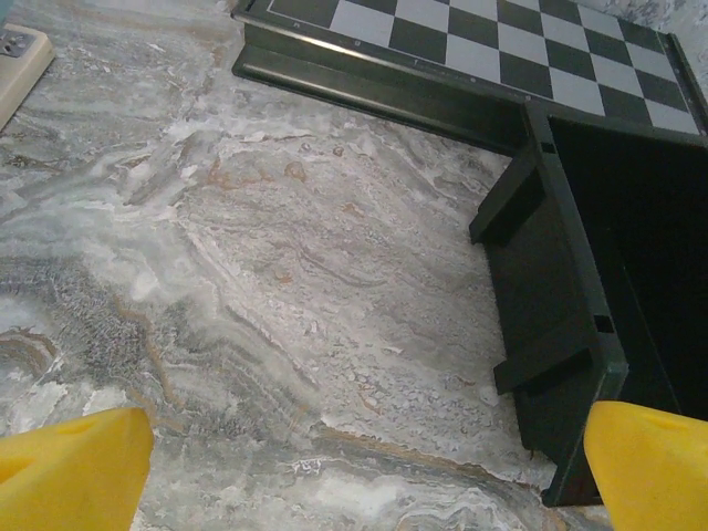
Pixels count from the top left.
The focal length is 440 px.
Once the photo is flipped left to right, which side of the frame holds the checkerboard located at (499,44), right or left?
Answer: left
Which side edge of the image is the black bin located at (553,299) close to, right or left?
Answer: right
